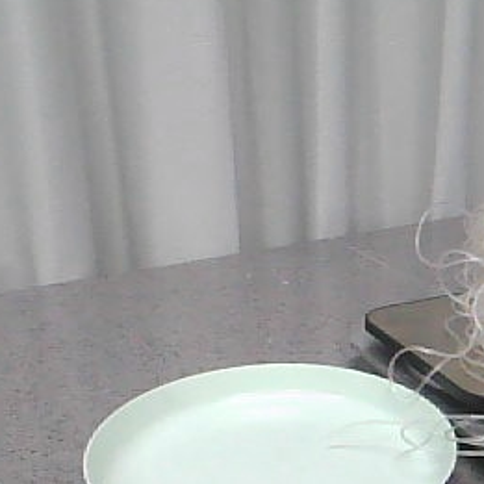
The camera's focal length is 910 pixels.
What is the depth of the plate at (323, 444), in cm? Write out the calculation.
Actual size ~ 18.3 cm
Opposite edges: (86, 450), (449, 473)
Size in the image = sqrt((449 - 86)**2 + (473 - 450)**2) = 364 px
Distance from the camera = focal length * actual size / size in the image = 910 * 18.3 / 364 = 45.8 cm
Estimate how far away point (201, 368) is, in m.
0.598
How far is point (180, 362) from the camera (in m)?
0.608
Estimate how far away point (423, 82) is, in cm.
87.9
